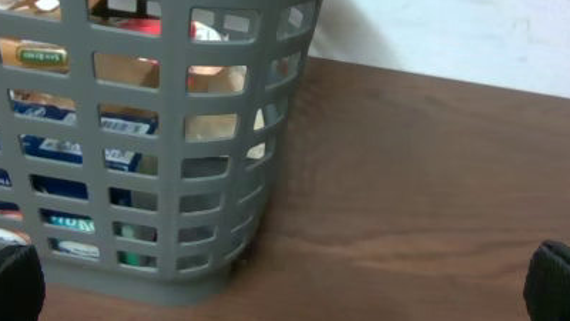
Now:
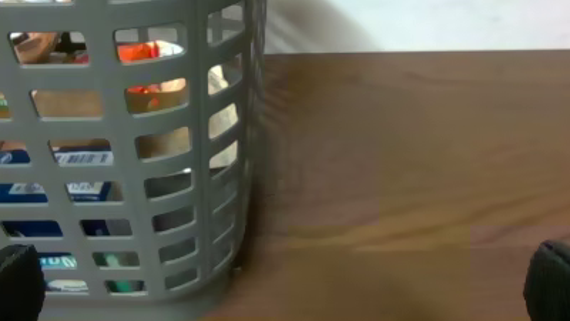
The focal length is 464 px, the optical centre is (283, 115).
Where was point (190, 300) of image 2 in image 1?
[193, 284]
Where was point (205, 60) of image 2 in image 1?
[270, 52]
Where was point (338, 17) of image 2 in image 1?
[368, 30]
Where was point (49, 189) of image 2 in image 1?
[87, 151]
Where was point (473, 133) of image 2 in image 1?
[486, 167]
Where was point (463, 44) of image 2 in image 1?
[486, 78]
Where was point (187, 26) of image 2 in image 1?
[262, 16]
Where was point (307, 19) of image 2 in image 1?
[337, 26]
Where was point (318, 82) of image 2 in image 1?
[339, 89]
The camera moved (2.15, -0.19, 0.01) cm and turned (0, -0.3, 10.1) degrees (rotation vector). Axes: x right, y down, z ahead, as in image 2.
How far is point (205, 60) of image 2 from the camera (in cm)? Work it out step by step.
Match in image 1: (270, 52)
Lens distortion: small
Without the rotation = (270, 52) rotated by (0, 0.3, -10.1) degrees = (262, 55)
Parallax in x = 262 - 205 = 57 px
Pixels from centre = 262 - 283 = -21 px
Depth = (focal length * move right - pixels from centre * move ahead) / parallax = (464 * 2.15 - (-21) * 0.01) / 57 = (997.6 - (-0.21)) / 57 = 997.81 / 57 = 17.5 cm
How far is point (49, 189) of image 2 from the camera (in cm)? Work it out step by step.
Match in image 1: (87, 151)
Lens distortion: small
Without the rotation = (87, 151) rotated by (0, 0.3, -10.1) degrees = (99, 184)
Parallax in x = 99 - 49 = 50 px
Pixels from centre = 99 - 283 = -184 px
Depth = (focal length * move right - pixels from centre * move ahead) / parallax = (464 * 2.15 - (-184) * 0.01) / 50 = (997.6 - (-1.84)) / 50 = 999.44 / 50 = 20.0 cm
